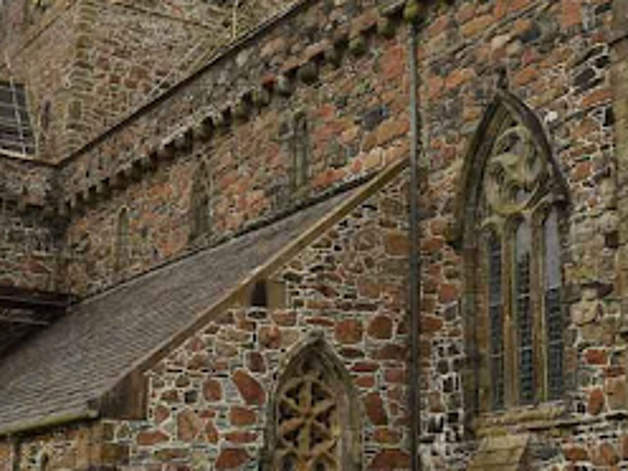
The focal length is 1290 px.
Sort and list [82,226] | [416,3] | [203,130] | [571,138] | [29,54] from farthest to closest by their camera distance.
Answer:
1. [29,54]
2. [82,226]
3. [203,130]
4. [416,3]
5. [571,138]

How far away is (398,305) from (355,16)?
4620 millimetres

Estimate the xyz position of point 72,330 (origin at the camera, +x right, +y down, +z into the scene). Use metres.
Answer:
(-4.25, 1.66, 23.22)

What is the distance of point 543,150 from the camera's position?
14683 mm

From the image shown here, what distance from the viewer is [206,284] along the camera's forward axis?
17536 mm

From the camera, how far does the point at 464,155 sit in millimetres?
16004

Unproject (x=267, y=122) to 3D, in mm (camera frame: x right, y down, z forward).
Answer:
(-756, -1831, 20900)

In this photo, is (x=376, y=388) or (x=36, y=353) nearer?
(x=376, y=388)

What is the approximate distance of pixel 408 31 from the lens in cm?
1746

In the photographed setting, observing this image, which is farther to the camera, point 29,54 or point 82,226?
point 29,54

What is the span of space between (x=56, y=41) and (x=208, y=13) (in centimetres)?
389

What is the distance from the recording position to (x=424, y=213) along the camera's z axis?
16.5m

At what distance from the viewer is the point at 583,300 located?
547 inches

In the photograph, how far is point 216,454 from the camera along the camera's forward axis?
47.9 ft

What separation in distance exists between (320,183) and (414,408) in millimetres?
4450

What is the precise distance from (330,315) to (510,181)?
8.92ft

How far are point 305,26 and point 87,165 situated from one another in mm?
9715

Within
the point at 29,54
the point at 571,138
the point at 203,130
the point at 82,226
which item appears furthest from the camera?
the point at 29,54

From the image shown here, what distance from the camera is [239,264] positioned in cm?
1765

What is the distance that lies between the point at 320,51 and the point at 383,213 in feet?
12.2

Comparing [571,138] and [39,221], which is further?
[39,221]

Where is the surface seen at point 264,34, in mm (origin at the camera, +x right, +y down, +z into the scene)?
(-809, -3304, 21064)

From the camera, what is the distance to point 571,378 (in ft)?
45.6
